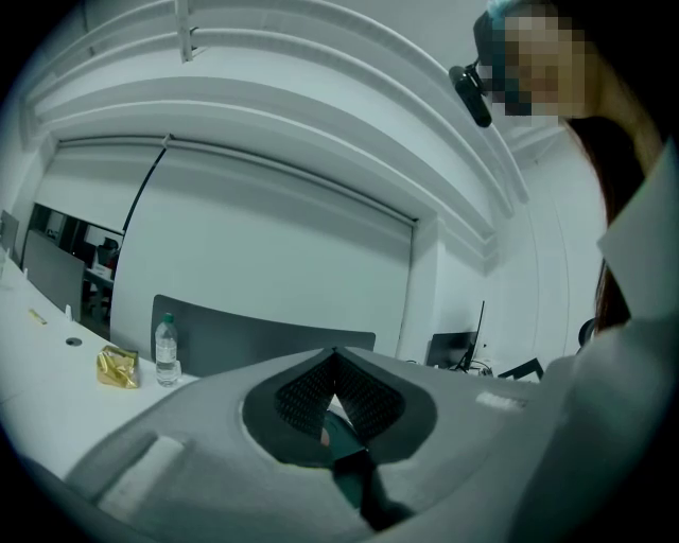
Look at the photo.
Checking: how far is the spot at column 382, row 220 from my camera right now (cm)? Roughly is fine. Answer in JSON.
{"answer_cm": 105}
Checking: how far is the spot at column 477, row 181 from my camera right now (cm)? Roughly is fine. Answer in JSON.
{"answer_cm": 118}
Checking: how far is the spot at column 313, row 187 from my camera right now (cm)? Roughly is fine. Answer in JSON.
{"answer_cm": 88}
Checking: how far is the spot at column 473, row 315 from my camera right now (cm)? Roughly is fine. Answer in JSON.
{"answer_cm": 122}
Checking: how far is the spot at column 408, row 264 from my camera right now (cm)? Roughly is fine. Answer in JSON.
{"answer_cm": 111}
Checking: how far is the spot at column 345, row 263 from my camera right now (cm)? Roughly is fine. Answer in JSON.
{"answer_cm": 91}
